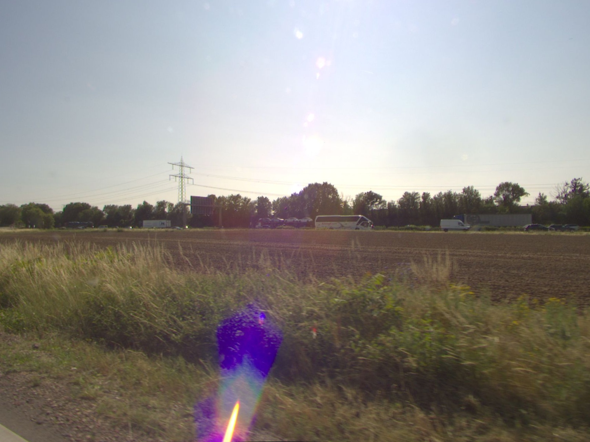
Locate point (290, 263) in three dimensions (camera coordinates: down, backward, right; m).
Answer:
(1.70, -14.98, -0.20)

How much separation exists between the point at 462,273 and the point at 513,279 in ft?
5.53

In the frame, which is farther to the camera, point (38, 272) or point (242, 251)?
point (242, 251)

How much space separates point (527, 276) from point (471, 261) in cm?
485

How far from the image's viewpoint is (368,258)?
17.8 m

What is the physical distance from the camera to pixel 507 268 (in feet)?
47.1

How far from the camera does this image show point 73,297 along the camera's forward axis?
20.6ft

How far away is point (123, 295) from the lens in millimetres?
6014

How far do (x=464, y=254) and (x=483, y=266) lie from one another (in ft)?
23.1

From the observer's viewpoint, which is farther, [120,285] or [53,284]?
[53,284]

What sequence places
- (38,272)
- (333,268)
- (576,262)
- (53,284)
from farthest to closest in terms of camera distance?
(576,262) > (333,268) > (38,272) > (53,284)

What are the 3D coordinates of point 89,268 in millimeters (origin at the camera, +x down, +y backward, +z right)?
(1021, -7756, -4553)

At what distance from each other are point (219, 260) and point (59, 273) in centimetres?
838

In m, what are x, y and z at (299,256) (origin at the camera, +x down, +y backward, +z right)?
(1.75, -18.43, 0.22)

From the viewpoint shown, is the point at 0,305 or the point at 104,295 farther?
the point at 0,305

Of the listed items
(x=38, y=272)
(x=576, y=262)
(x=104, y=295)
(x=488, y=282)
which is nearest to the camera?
(x=104, y=295)

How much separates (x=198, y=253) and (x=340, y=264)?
318 inches

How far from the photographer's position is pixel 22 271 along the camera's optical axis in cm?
771

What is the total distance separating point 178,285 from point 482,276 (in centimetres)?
995

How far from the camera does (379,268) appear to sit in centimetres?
1393

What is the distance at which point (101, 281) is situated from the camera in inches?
242

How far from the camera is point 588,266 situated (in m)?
15.7

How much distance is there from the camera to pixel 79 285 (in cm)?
638
